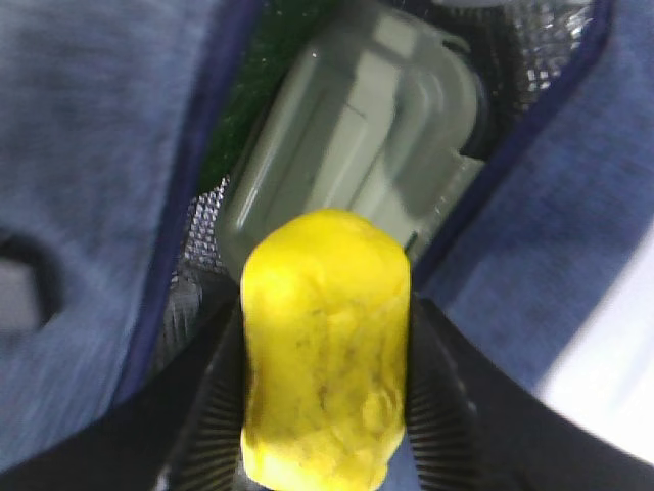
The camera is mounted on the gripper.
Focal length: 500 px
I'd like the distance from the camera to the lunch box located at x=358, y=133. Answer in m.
around 0.191 m

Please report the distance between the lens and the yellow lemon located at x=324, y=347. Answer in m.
around 0.102 m

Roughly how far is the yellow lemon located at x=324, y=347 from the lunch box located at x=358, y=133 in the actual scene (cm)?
around 10.8 cm

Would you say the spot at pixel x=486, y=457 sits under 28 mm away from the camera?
no

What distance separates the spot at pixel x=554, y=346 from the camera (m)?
around 0.139 m

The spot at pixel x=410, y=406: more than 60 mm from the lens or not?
yes

